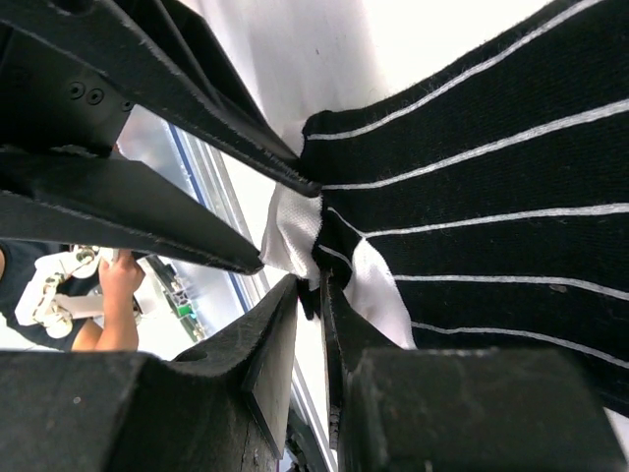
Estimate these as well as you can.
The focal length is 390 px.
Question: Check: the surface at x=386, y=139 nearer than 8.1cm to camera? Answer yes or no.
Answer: no

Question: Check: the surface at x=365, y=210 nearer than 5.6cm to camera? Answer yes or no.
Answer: no

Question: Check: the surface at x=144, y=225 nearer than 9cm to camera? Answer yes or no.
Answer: no

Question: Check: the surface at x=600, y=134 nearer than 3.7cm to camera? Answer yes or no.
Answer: no

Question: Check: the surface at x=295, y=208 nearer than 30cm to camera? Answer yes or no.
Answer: yes

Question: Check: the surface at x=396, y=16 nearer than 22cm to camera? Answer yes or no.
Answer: yes

